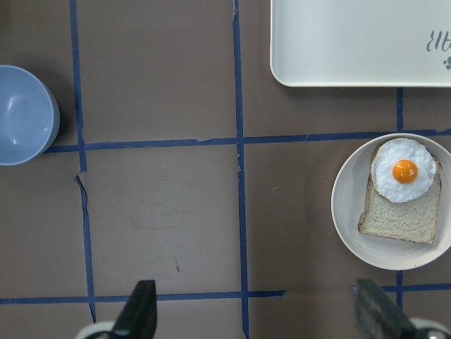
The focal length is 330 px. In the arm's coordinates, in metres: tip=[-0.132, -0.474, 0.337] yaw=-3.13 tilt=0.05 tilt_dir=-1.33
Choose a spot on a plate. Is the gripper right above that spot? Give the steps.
Plate: at (385, 253)
Going straight down, the gripper lands at: (238, 196)
Error right in the picture ~ 0.221 m
Error up in the picture ~ -0.090 m
Picture right, in the arm's axes = (cos(yaw), sin(yaw)) = (cos(-3.13), sin(-3.13)) = (-1.000, -0.012)
Picture up, in the arm's axes = (-sin(yaw), cos(yaw)) = (0.012, -1.000)
Move = error right * picture right + error up * picture up = 0.221 * (-1.000, -0.012) + (-0.090) * (0.012, -1.000) = (-0.222, 0.087) m
Goal = tip + move = (-0.132, -0.474) + (-0.222, 0.087) = (-0.354, -0.387) m
Distance to move = sqrt((-0.222)**2 + 0.087**2) = 0.238 m
Lined up (within 0.02 m)? 0.238 >= 0.02, so no
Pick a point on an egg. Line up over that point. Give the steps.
Egg: at (403, 165)
Going straight down, the gripper lands at: (238, 196)
Error right in the picture ~ 0.233 m
Error up in the picture ~ 0.044 m
Picture right, in the arm's axes = (cos(yaw), sin(yaw)) = (cos(-3.13), sin(-3.13)) = (-1.000, -0.012)
Picture up, in the arm's axes = (-sin(yaw), cos(yaw)) = (0.012, -1.000)
Move = error right * picture right + error up * picture up = 0.233 * (-1.000, -0.012) + 0.044 * (0.012, -1.000) = (-0.232, -0.047) m
Goal = tip + move = (-0.132, -0.474) + (-0.232, -0.047) = (-0.364, -0.521) m
Distance to move = sqrt((-0.232)**2 + (-0.047)**2) = 0.237 m
Lined up before the move (within 0.02 m)? 0.237 >= 0.02, so no
